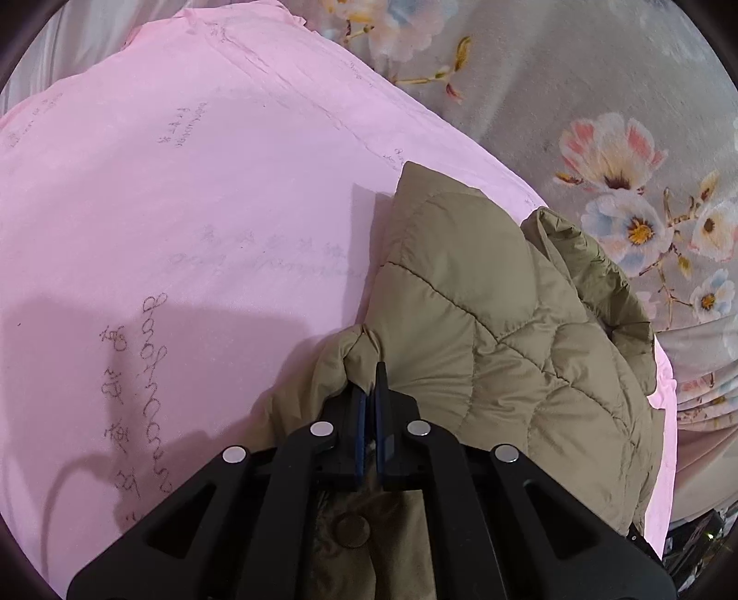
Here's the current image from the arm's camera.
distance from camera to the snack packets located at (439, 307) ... snack packets not visible
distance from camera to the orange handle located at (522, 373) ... not in this picture
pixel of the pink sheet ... (184, 207)
